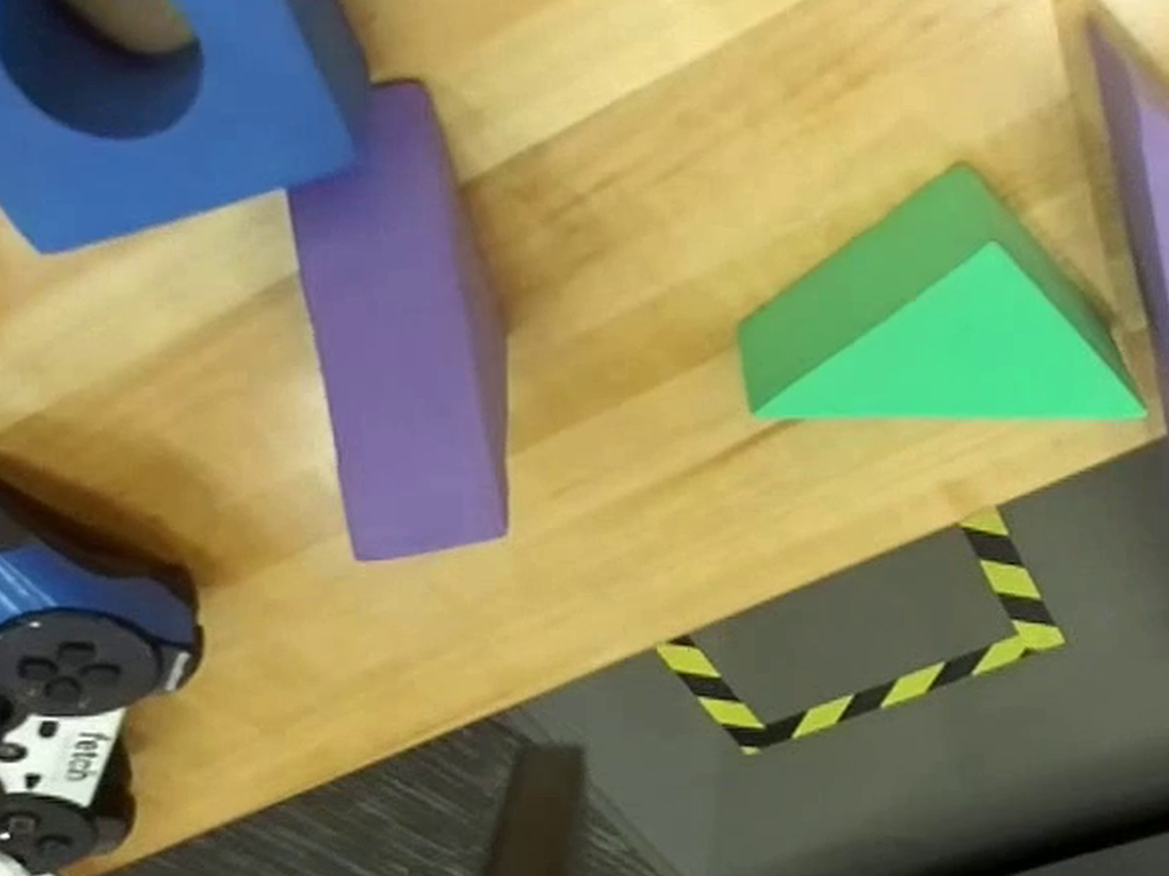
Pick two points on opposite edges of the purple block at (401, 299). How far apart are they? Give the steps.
Physical span ≈ 9.9 cm
Opposite edges: (367, 115), (447, 546)
Span in the image = √((447 − 367)² + (546 − 115)²) = 438 px
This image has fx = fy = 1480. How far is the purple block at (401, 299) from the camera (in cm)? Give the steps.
Distance from the camera = focal length × physical span / span in the image = 1480 × 9.9 / 438 = 33.5 cm
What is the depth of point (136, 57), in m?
0.322
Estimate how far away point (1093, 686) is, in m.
2.201
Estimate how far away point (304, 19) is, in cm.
29.4
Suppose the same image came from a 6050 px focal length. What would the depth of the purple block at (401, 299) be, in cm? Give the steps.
Distance from the camera = focal length × physical span / span in the image = 6050 × 9.9 / 438 = 136.7 cm
